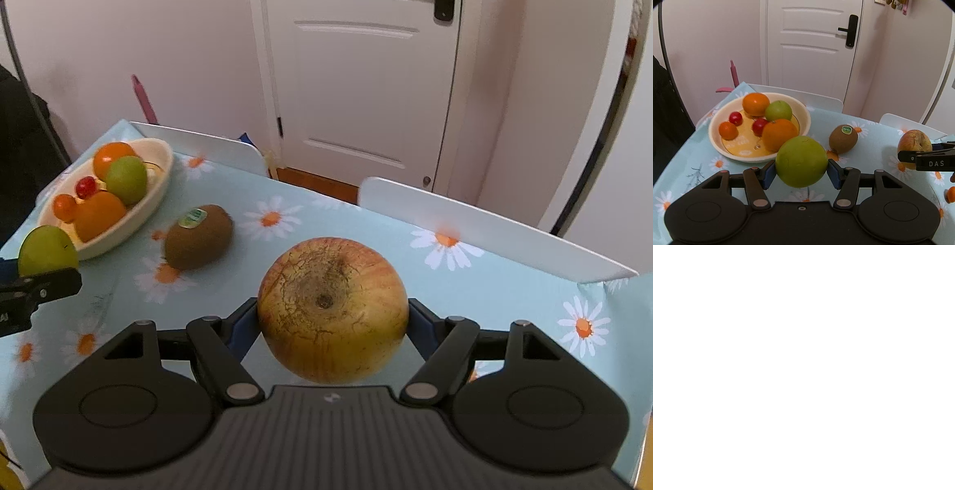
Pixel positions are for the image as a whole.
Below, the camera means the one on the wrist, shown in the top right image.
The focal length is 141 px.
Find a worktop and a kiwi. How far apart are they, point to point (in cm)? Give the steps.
Worktop: at (875, 160), depth ≈ 24.1 cm
Kiwi: at (843, 139), depth ≈ 23.4 cm
Offset in the image plane ≈ 8.3 cm
Depth offset = 24.1 - 23.4 = 0.7 cm
Straight-line distance = sqrt(offset in the image plane^2 + depth offset^2) = sqrt(8.3^2 + 0.7^2) = 8.3 cm
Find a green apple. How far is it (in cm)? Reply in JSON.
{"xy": [801, 161], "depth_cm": 12.1}
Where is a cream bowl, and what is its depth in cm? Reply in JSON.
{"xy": [715, 143], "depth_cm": 20.1}
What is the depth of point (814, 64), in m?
1.08
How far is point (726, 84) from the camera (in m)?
0.84
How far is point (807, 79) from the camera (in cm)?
119.7
